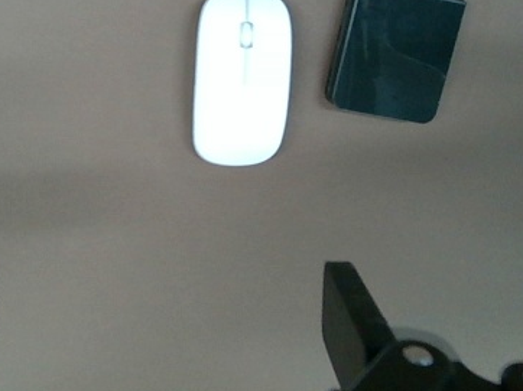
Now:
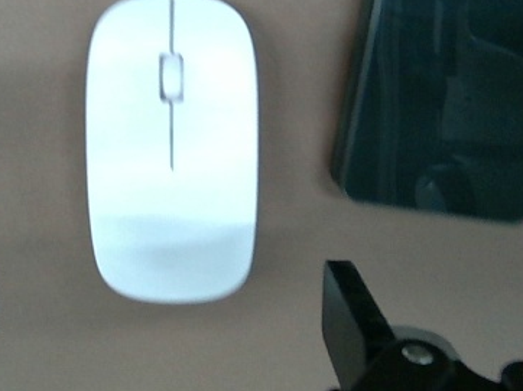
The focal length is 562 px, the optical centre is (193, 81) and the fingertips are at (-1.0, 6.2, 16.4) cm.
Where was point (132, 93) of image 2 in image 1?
[224, 42]
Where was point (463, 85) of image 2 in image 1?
[398, 47]
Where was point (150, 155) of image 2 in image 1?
[233, 77]
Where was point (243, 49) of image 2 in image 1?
[285, 22]
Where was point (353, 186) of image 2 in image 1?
[337, 100]
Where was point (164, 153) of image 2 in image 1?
[240, 76]
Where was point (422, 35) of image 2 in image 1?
[379, 18]
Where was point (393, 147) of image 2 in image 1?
[360, 79]
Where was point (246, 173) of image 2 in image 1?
[283, 90]
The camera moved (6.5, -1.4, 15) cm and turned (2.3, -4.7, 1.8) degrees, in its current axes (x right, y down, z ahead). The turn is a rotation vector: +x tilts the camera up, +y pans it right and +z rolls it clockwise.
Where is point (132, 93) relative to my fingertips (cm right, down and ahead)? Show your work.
Match in image 1: (224, 42)
Lens distortion: small
Without the rotation = (224, 42) rotated by (-2.3, 4.7, -1.8) degrees = (270, 63)
Parallax in x = 270 − 132 = 138 px
Pixels from centre = 270 − 193 = 77 px
Depth = (focal length × move right − pixels from centre × move ahead) ÷ parallax = (562 × 6.5 − 77 × 15) ÷ 138 = (3653 − 1155) ÷ 138 = 2498 ÷ 138 = 18.1 cm
Right of the camera = (x − centre x) × depth ÷ focal length = (132 − 193) × 18.1 ÷ 562 = -2.0 cm
Down from the camera = (y − centre y) × depth ÷ focal length = (93 − 81) × 18.1 ÷ 562 = 0.4 cm
From the fingertips = (right, down, depth) − fingertips = (-2.0, 0.4, 18.1) − (-1.0, 6.2, 16.4) = (-1.0, -5.8, 1.7) cm
Would the fingertips close on that exact spot? no
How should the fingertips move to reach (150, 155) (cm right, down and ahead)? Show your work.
Match in image 1: (233, 77)
Lens distortion: small
Without the rotation = (233, 77) rotated by (-2.3, 4.7, -1.8) degrees = (280, 98)
Parallax in x = 280 − 150 = 130 px
Pixels from centre = 280 − 193 = 87 px
Depth = (focal length × move right − pixels from centre × move ahead) ÷ parallax = (562 × 6.5 − 87 × 15) ÷ 130 = (3653 − 1305) ÷ 130 = 2348 ÷ 130 = 18.1 cm
Right of the camera = (x − centre x) × depth ÷ focal length = (150 − 193) × 18.1 ÷ 562 = -1.4 cm
Down from the camera = (y − centre y) × depth ÷ focal length = (155 − 81) × 18.1 ÷ 562 = 2.4 cm
From the fingertips = (right, down, depth) − fingertips = (-1.4, 2.4, 18.1) − (-1.0, 6.2, 16.4) = (-0.4, -3.8, 1.7) cm
Would the fingertips close on that exact spot? no
